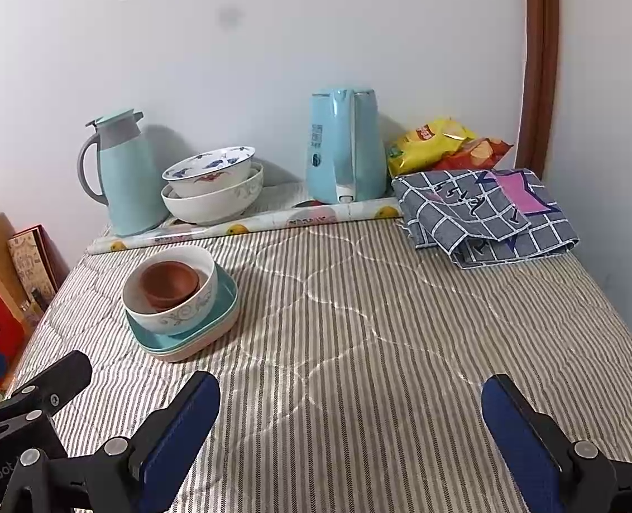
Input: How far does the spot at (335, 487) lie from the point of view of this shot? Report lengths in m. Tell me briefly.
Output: Around 0.238 m.
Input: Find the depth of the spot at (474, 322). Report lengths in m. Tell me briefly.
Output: Around 0.365 m.
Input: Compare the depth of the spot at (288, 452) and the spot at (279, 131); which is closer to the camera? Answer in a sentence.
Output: The spot at (288, 452) is closer to the camera.
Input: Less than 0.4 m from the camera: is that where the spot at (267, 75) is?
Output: No
